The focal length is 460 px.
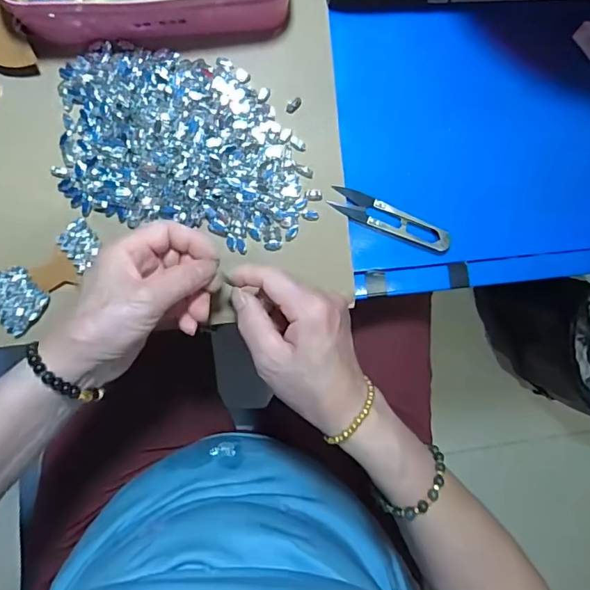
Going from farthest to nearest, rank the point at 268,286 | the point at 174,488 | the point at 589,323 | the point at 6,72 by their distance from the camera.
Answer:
the point at 589,323
the point at 174,488
the point at 6,72
the point at 268,286

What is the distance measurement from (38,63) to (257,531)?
363 mm

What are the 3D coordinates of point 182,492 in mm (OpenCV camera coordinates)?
(-88, 152, 393)

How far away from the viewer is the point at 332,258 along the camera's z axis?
0.36m

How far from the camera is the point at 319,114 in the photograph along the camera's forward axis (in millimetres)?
351

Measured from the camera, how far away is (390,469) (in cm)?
30.5

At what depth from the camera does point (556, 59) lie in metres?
0.41

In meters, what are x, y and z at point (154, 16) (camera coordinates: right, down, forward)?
(-0.101, -0.201, 0.308)

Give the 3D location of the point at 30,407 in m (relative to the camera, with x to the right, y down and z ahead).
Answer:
(-0.145, 0.059, 0.267)

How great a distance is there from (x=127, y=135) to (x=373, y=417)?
26.3 cm

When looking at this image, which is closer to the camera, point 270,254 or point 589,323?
point 270,254

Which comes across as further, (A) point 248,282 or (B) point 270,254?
(B) point 270,254

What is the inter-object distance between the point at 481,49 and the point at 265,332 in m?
0.34

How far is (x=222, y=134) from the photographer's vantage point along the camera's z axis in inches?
13.09

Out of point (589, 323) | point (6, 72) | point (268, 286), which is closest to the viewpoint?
point (268, 286)

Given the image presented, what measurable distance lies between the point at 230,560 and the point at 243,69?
1.103ft

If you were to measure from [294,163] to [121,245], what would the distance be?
144mm

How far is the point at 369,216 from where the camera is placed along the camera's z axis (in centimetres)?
36.0

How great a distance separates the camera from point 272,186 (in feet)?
1.14

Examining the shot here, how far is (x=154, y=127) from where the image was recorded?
324mm

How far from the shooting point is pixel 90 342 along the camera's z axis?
264mm

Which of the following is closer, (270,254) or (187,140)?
(187,140)

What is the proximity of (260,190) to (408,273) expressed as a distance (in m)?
0.14
